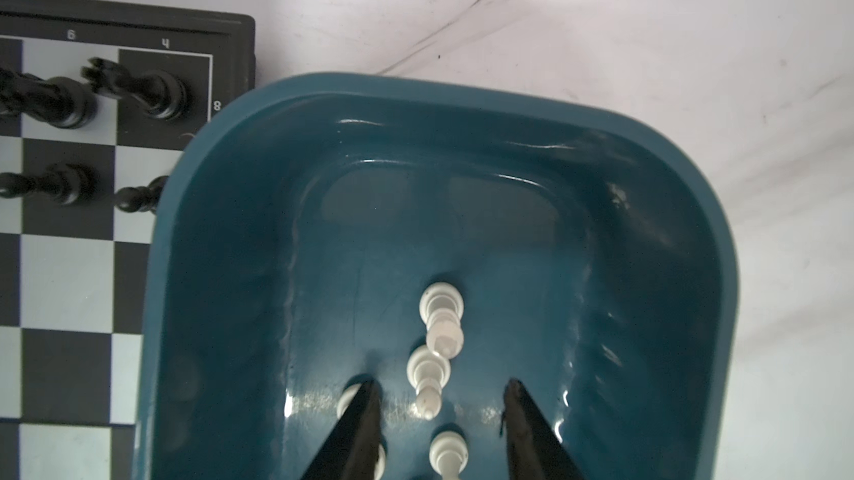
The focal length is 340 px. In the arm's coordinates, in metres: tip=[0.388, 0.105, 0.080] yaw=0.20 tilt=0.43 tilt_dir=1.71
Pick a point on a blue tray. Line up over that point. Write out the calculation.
Blue tray: pixel (351, 188)
Spot straight below the gripper: (433, 358)
Offset right in the picture ≈ -0.036 m
Offset up in the picture ≈ 0.055 m
Picture right, in the arm's axes = (cos(yaw), sin(yaw)) = (cos(0.20), sin(0.20)) = (0.980, 0.199)
Picture up, in the arm's axes = (-sin(yaw), cos(yaw)) = (-0.199, 0.980)
Move = offset right · picture right + offset up · picture up = -0.036 · (0.980, 0.199) + 0.055 · (-0.199, 0.980) = (-0.046, 0.047) m
Goal = tip + move = (0.388, 0.105) + (-0.046, 0.047) = (0.342, 0.152) m
Length of the move = √((-0.046)² + 0.047²) = 0.066 m
Already lined up (within 0.02 m)? 0.066 ≥ 0.02, so no
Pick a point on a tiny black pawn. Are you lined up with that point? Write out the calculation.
Tiny black pawn: pixel (134, 199)
Spot straight below the gripper: (433, 358)
Offset right in the picture ≈ -0.100 m
Offset up in the picture ≈ 0.052 m
Picture right, in the arm's axes = (cos(yaw), sin(yaw)) = (cos(0.20), sin(0.20)) = (0.980, 0.199)
Picture up, in the arm's axes = (-sin(yaw), cos(yaw)) = (-0.199, 0.980)
Move = offset right · picture right + offset up · picture up = -0.100 · (0.980, 0.199) + 0.052 · (-0.199, 0.980) = (-0.108, 0.031) m
Goal = tip + move = (0.388, 0.105) + (-0.108, 0.031) = (0.280, 0.136) m
Length of the move = √((-0.108)² + 0.031²) = 0.112 m
Lined up (within 0.02 m)? 0.112 ≥ 0.02, so no
